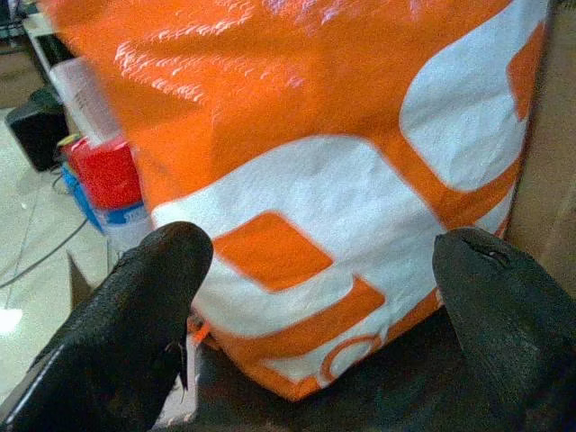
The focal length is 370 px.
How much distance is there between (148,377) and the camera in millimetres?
68

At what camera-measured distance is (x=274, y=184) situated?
20.7cm

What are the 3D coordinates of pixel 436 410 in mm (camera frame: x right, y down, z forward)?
(121, 160, 299)

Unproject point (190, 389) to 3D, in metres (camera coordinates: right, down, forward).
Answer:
(-0.090, 0.157, 0.331)

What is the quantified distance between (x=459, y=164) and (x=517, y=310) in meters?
0.199

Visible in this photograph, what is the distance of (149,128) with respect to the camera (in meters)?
0.201

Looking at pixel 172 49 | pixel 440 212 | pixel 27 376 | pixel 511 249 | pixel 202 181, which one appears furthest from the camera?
pixel 440 212

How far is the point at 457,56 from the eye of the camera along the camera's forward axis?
0.202 metres

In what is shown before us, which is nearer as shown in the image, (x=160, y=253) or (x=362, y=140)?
(x=160, y=253)

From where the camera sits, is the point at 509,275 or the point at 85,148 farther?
the point at 85,148

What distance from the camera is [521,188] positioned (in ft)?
1.038

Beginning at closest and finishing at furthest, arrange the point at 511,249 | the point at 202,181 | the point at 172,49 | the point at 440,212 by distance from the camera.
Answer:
the point at 511,249, the point at 172,49, the point at 202,181, the point at 440,212

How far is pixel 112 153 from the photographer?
0.279 meters

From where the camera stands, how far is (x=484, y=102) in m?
0.226

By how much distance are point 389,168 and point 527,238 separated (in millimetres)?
186

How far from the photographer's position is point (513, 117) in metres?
0.242

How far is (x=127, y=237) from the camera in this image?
1.057ft

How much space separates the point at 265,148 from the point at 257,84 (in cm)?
3.3

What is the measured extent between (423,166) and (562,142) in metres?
0.127

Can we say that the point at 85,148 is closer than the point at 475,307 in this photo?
No

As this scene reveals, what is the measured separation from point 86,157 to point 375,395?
1.005ft

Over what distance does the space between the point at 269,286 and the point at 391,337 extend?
13.4 cm

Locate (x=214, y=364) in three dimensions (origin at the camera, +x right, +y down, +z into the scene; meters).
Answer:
(-0.072, 0.141, 0.347)
